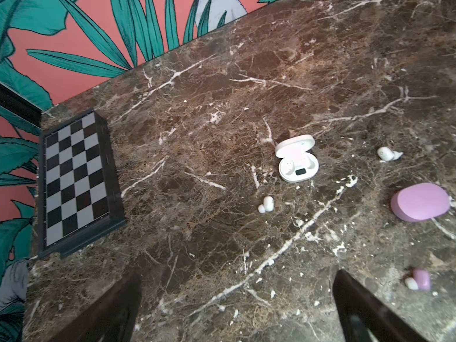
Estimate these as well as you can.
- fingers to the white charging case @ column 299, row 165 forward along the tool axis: 212 millimetres
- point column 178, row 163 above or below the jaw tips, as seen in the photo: Above
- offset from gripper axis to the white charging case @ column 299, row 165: Right by 104 millimetres; down by 45 millimetres
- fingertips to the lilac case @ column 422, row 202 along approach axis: 141 millimetres
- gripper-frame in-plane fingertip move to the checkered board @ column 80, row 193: Left by 262 millimetres; down by 100 millimetres
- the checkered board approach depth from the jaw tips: 226 millimetres
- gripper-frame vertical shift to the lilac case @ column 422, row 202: Down by 60 millimetres
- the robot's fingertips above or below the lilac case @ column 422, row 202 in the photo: Below
